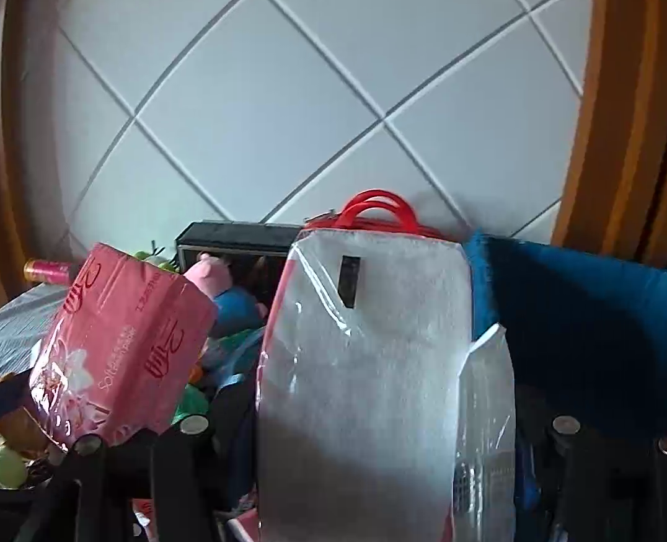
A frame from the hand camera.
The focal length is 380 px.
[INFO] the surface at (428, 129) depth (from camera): 30.6 in
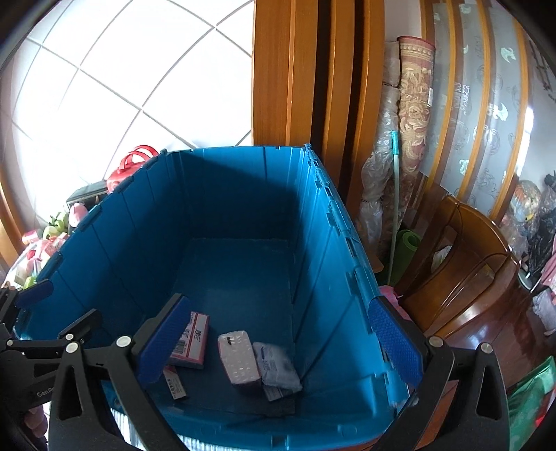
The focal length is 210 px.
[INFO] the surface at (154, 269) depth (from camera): 17.1 in
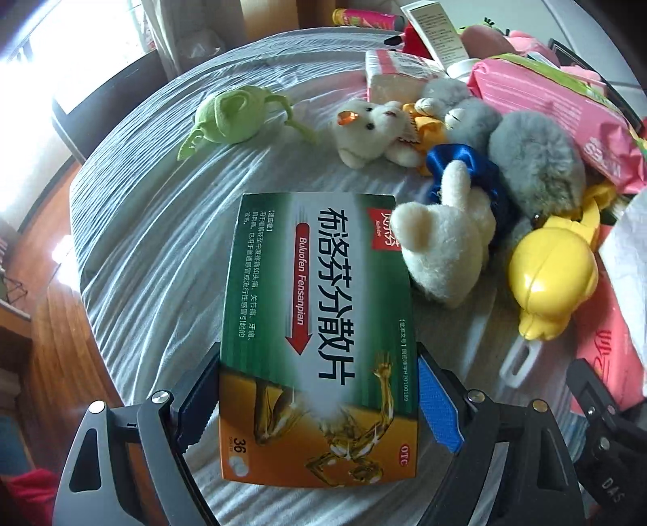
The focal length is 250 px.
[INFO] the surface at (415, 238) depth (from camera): 3.8 in
